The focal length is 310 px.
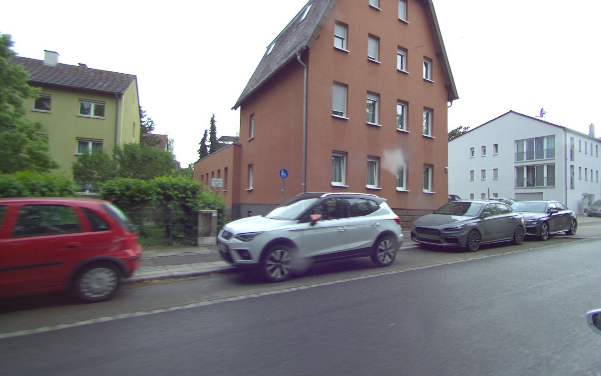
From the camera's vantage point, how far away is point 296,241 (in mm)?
5630

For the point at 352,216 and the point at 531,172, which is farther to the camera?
the point at 531,172

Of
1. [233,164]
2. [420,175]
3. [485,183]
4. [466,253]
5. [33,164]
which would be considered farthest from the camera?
[485,183]

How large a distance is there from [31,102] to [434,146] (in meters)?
27.0

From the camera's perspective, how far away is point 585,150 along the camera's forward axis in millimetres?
33442

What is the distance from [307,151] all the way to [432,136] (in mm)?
8318

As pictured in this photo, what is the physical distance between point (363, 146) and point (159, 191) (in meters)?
8.93

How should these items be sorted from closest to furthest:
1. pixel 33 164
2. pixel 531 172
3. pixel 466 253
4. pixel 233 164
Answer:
1. pixel 466 253
2. pixel 33 164
3. pixel 233 164
4. pixel 531 172

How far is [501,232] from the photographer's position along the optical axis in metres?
9.83

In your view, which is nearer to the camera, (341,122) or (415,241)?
(415,241)

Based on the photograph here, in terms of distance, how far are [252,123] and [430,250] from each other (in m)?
13.0

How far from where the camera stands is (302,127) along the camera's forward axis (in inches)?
509

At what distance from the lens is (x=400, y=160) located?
16033mm

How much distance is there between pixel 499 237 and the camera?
381 inches

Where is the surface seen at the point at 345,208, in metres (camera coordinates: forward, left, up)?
(6.10, -0.85, -0.34)

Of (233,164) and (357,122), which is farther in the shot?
(233,164)

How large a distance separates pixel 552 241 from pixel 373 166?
7426 mm

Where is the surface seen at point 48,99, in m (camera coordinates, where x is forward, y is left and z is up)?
(24.91, 20.50, 7.04)

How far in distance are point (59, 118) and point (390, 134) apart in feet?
74.8

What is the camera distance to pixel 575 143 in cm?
3244

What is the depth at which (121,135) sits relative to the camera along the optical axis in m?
24.5

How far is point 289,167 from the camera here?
14089 mm

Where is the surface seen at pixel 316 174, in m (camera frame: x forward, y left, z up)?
(13.14, -0.58, 0.63)
